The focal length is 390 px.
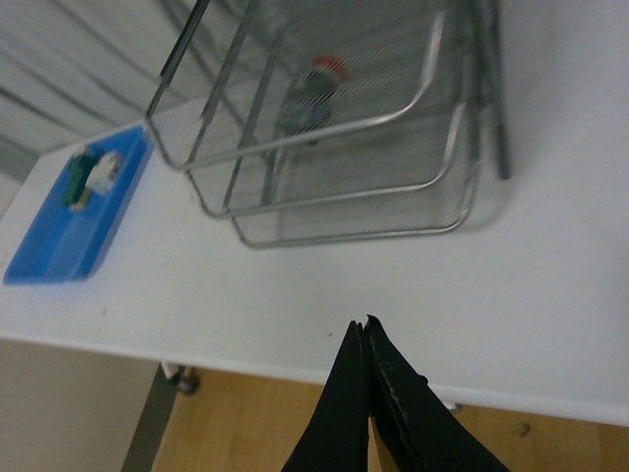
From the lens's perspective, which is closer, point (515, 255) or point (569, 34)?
point (515, 255)

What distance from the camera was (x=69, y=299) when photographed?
2.137 feet

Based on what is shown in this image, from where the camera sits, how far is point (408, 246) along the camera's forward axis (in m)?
0.373

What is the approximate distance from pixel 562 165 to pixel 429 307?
0.549 ft

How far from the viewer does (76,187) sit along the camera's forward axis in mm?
786

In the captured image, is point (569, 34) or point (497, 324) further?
point (569, 34)

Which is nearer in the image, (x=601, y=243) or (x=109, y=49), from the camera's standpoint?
(x=601, y=243)

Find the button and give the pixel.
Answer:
[310, 90]

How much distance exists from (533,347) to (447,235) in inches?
4.59

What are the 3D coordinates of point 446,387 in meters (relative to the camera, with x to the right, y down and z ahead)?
(0.103, 0.115, 0.304)

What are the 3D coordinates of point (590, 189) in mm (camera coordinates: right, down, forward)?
(224, -42, 316)

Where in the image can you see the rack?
(343, 167)

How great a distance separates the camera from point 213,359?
0.435 m

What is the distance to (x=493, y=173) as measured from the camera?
36.1 cm

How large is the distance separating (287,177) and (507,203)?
261 mm

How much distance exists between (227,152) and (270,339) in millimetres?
198

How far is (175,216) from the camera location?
60.1cm

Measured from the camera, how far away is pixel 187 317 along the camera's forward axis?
0.487 m

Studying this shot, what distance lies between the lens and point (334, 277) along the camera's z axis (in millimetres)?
402
